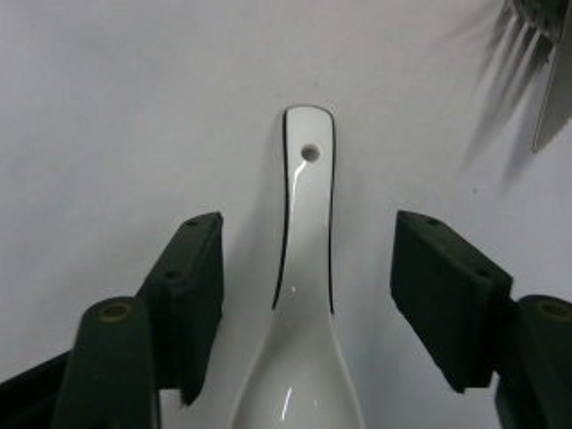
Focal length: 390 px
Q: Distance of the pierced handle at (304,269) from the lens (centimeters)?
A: 12.8
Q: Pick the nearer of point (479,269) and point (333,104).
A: point (479,269)
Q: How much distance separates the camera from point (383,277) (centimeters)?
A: 13.5
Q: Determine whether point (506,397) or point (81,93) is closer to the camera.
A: point (506,397)
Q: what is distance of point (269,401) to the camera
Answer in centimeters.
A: 12.1
